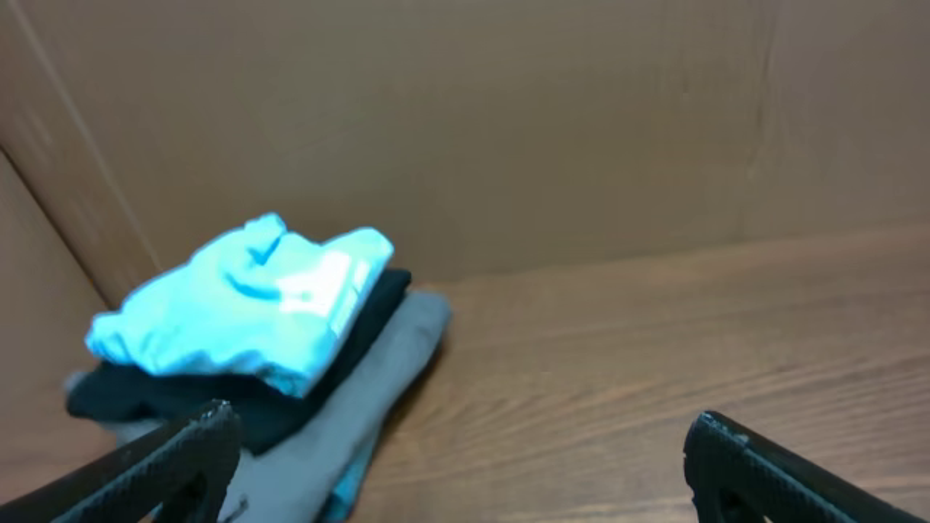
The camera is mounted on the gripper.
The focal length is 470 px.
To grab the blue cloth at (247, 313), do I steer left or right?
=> left
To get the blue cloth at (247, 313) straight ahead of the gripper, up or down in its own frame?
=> down
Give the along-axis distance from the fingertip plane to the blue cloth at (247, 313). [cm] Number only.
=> 25.6
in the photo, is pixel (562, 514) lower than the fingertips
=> yes
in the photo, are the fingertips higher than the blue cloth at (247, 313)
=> no
